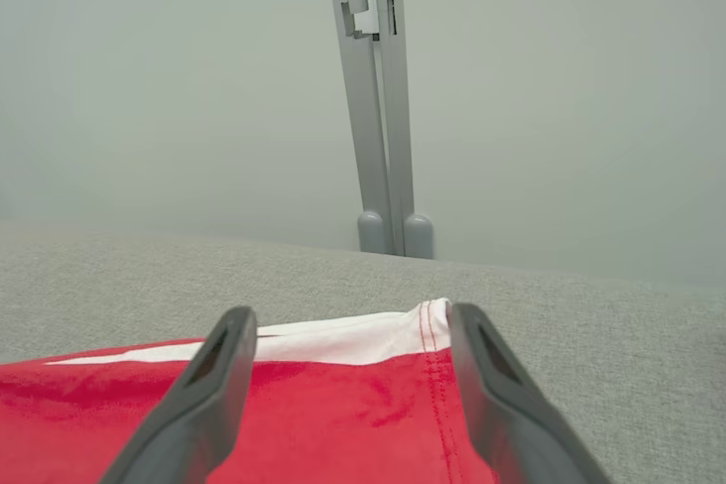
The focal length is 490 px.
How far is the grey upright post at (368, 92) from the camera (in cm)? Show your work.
Physical size ≈ 8.0 cm
Opposite edges: (345, 95), (408, 88)
Size in the image = √((408 - 345)² + (95 - 88)²) = 63 px
Depth = focal length × physical size / size in the image = 490 × 8.0 / 63 = 62.2 cm
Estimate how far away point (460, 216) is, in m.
0.654
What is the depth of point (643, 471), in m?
0.209
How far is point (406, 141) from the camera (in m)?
0.620
